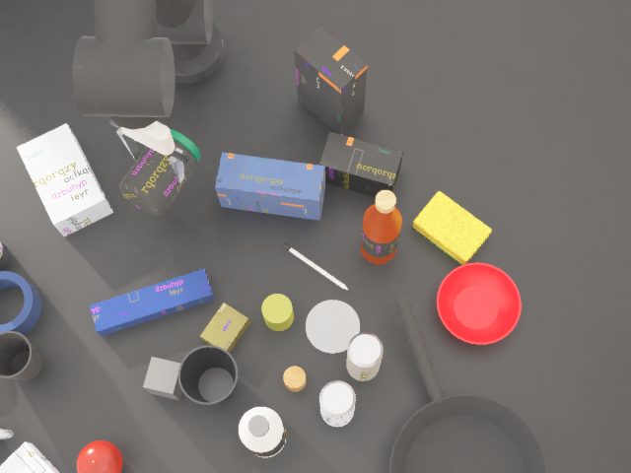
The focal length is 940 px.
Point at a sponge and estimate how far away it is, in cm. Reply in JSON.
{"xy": [451, 228], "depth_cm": 154.6}
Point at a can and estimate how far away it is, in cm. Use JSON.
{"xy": [364, 356], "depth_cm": 138.1}
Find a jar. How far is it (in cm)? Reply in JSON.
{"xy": [158, 176], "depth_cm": 142.5}
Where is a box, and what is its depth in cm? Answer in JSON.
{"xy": [271, 185], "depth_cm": 150.7}
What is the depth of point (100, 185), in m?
1.61
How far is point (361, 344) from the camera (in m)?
1.39
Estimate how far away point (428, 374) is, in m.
1.45
